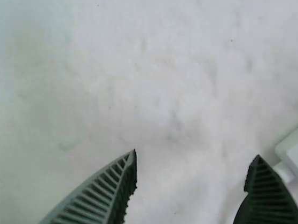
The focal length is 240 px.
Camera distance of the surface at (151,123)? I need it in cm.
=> 14.9
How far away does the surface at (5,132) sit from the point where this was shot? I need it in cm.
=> 16.0
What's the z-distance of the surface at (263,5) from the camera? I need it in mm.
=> 142
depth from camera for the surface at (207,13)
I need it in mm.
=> 145
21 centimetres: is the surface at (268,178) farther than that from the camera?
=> no
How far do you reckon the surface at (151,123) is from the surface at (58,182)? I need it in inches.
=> 2.8
